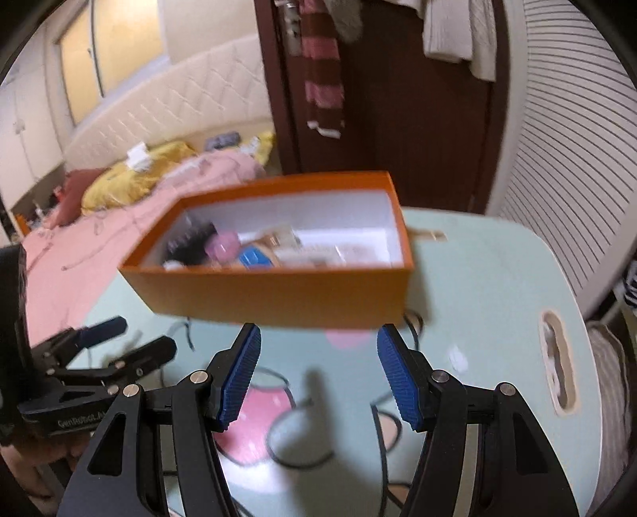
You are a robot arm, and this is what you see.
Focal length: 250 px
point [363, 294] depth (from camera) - 15 cm.
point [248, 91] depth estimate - 69 cm.
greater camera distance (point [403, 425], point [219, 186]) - Point [219, 186].
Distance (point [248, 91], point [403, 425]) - 96 cm.
